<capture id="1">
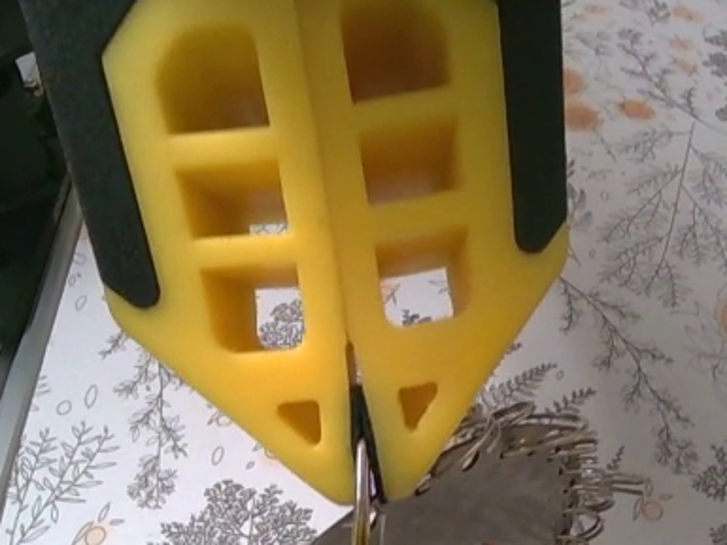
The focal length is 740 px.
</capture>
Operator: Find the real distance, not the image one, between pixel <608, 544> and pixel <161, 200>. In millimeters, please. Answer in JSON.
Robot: {"answer_mm": 231}
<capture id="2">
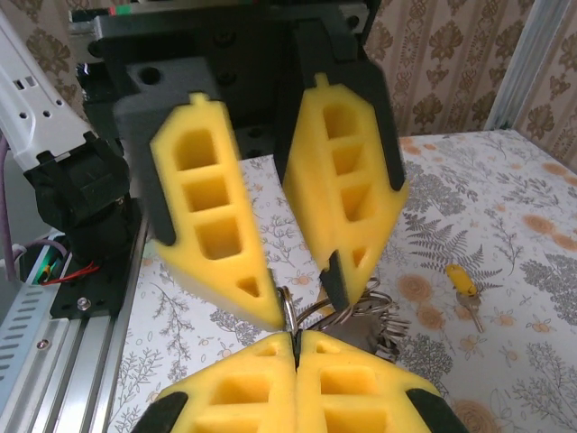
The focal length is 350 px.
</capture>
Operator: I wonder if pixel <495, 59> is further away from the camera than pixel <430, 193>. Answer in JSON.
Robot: {"answer": true}
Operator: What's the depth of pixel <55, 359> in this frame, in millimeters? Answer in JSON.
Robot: {"answer_mm": 338}
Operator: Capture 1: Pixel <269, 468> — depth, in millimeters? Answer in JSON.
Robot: {"answer_mm": 279}
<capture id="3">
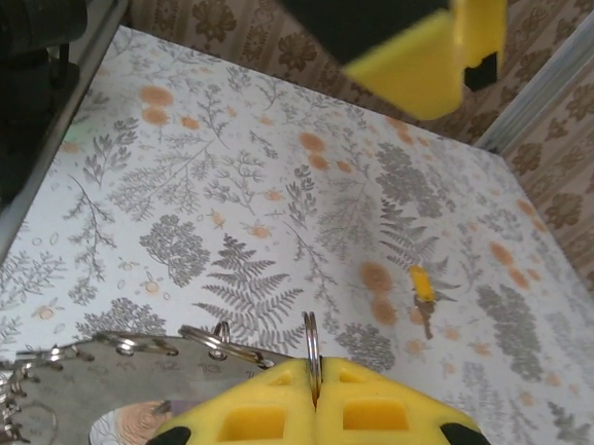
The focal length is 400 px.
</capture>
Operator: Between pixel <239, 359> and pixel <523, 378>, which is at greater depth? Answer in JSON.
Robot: {"answer": "pixel <523, 378>"}
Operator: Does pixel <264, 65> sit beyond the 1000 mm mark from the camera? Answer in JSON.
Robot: {"answer": false}
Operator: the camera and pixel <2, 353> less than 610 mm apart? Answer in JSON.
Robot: {"answer": true}
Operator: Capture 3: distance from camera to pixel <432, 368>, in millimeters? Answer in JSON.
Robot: {"answer_mm": 373}
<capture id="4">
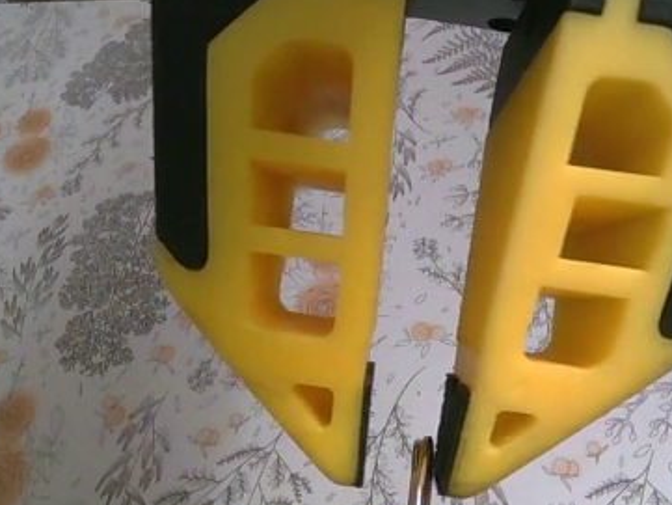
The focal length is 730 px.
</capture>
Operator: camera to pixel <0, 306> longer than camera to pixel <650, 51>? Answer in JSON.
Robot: {"answer": true}
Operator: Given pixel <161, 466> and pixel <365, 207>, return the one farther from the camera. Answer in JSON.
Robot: {"answer": "pixel <161, 466>"}
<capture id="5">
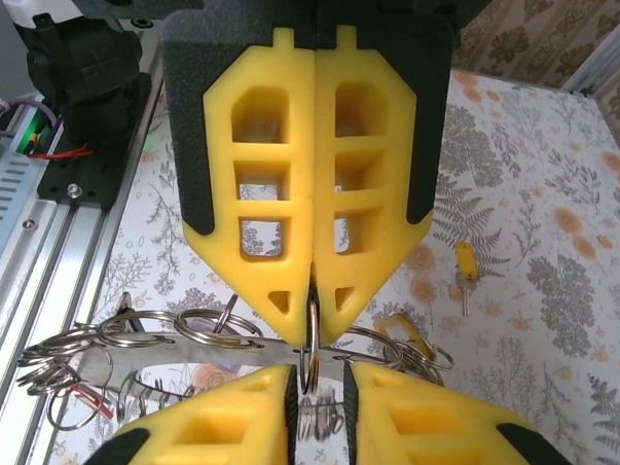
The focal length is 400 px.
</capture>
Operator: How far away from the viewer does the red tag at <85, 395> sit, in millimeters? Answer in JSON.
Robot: {"answer_mm": 316}
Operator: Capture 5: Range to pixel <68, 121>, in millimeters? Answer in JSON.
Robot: {"answer_mm": 398}
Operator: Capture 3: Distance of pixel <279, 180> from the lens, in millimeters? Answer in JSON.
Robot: {"answer_mm": 466}
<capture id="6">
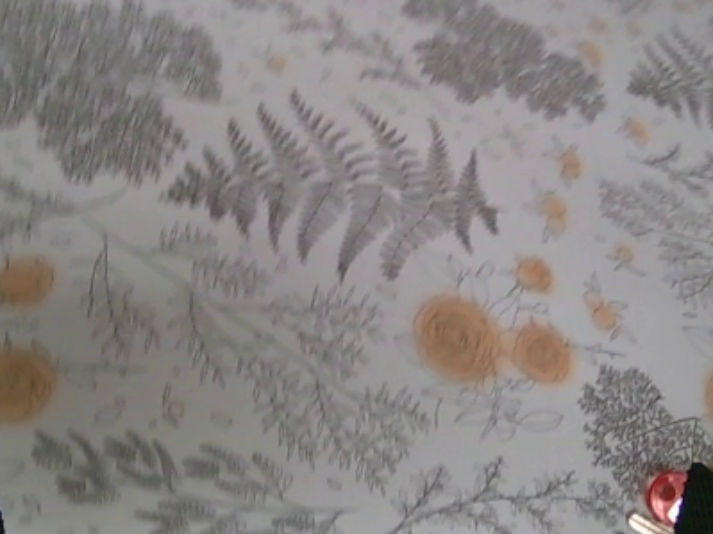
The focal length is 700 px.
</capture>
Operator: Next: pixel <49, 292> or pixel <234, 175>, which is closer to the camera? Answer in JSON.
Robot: {"answer": "pixel <49, 292>"}
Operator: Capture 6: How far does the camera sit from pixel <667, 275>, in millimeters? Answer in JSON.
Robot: {"answer_mm": 361}
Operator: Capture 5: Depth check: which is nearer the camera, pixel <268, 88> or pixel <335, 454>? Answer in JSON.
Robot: {"answer": "pixel <268, 88>"}
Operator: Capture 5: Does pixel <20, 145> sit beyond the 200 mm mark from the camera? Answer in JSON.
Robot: {"answer": true}
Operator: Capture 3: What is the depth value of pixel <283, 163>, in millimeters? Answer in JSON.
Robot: {"answer_mm": 491}
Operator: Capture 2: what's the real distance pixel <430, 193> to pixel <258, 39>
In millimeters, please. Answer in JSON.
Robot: {"answer_mm": 501}
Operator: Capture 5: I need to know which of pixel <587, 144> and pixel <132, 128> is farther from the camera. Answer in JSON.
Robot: {"answer": "pixel <587, 144>"}
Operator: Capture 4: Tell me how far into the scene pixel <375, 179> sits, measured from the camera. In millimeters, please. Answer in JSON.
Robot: {"answer_mm": 81}
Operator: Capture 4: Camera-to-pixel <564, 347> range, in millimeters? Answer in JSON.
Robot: {"answer_mm": 95}
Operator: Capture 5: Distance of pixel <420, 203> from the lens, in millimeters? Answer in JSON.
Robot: {"answer_mm": 84}
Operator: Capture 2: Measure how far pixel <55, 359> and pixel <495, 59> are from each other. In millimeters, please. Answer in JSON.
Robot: {"answer_mm": 875}
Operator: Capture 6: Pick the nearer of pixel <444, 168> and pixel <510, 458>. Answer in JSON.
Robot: {"answer": "pixel <510, 458>"}
